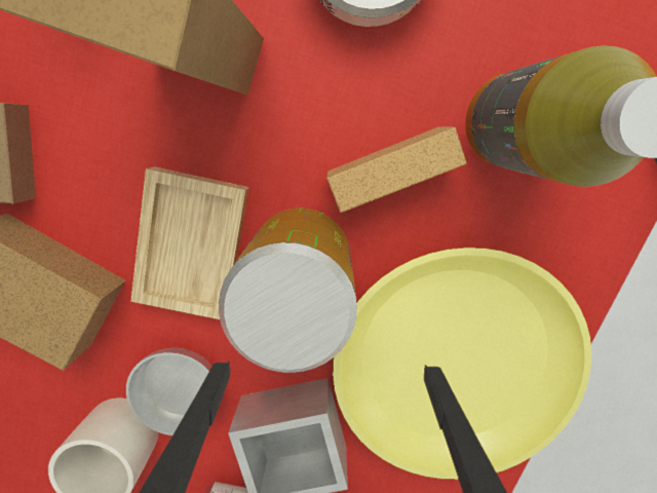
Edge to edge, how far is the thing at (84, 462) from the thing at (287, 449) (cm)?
7.5
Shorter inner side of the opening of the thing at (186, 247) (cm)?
5.4
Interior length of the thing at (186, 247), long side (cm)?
8.4
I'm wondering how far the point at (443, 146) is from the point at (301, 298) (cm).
12.9
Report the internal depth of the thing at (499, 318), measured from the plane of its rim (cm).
2.1
